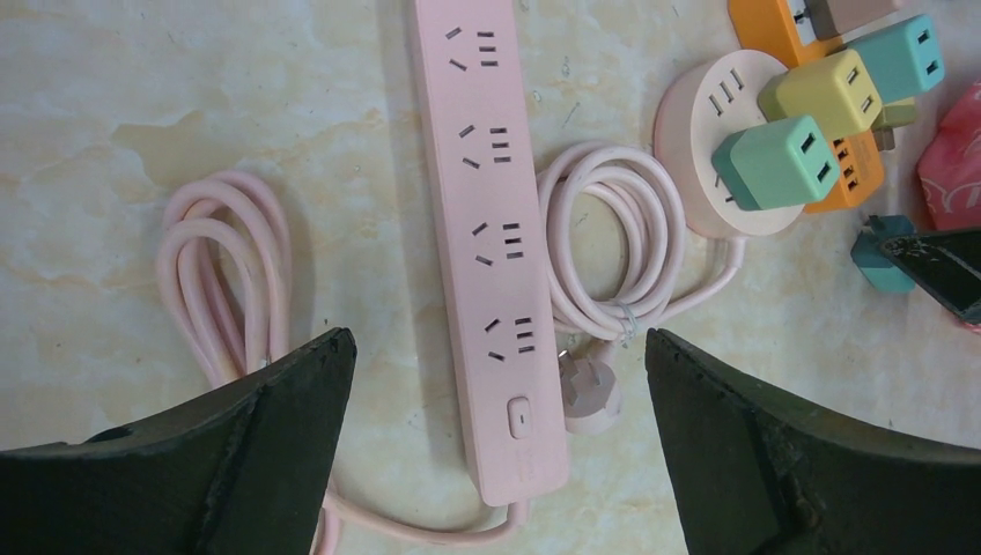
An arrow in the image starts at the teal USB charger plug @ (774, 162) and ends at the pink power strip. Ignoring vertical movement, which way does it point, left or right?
left
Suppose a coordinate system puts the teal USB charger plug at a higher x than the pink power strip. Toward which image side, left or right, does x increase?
right
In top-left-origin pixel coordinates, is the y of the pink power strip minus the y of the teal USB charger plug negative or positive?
negative
